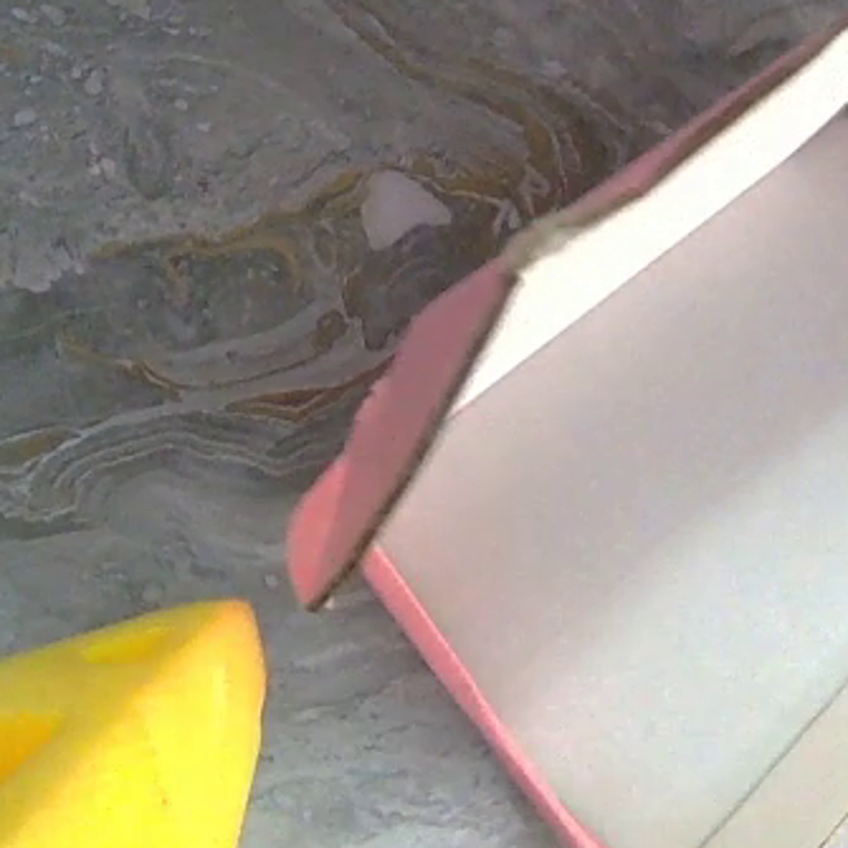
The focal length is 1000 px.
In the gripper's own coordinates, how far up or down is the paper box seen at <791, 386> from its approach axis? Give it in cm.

7.5 down

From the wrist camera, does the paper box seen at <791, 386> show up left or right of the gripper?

right

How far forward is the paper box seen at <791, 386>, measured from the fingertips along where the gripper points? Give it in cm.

17.1

